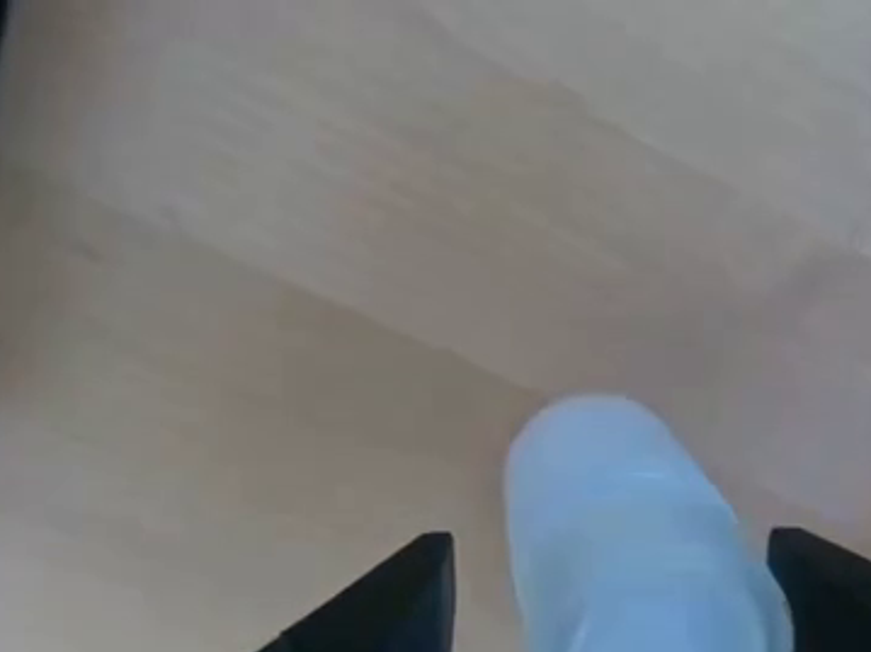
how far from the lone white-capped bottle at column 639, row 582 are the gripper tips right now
Roughly 1.7 cm.
